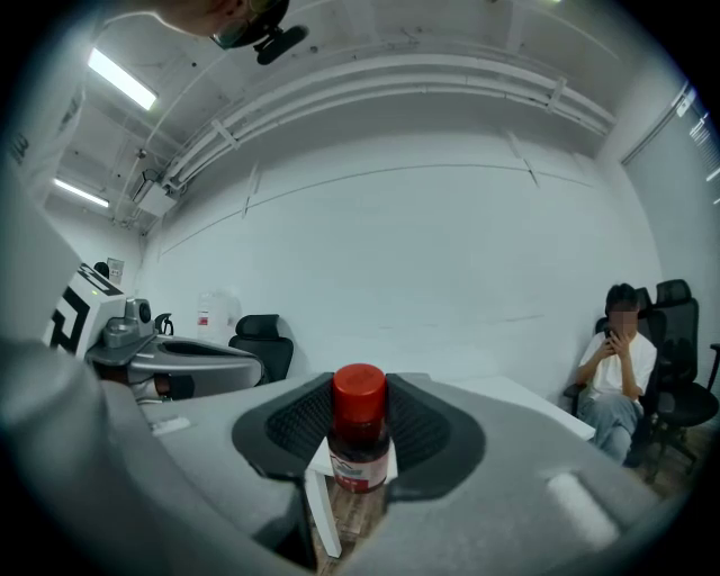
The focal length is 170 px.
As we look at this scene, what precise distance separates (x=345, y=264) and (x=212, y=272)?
1.37 metres

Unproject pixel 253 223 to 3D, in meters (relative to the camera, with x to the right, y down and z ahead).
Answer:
(-0.941, -0.551, 1.287)

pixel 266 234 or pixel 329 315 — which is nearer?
pixel 329 315

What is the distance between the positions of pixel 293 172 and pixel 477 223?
5.100ft

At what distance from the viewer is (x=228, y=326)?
1.08m

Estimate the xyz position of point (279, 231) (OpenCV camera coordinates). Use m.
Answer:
(-0.631, -0.425, 1.199)

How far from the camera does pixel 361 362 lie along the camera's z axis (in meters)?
0.92

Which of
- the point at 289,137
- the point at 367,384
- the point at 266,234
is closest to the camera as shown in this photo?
the point at 367,384

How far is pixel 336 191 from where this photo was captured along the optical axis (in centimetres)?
115.4

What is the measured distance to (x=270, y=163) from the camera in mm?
1445

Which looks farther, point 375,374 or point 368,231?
point 368,231

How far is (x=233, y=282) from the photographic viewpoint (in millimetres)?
1222

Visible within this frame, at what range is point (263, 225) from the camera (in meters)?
1.25

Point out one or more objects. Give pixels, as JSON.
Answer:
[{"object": "bottle", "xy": [360, 433]}]

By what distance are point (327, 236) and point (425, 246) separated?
628mm

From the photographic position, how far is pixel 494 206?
2.936ft

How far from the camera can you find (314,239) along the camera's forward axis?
111.6 cm

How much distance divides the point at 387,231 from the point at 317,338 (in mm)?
784
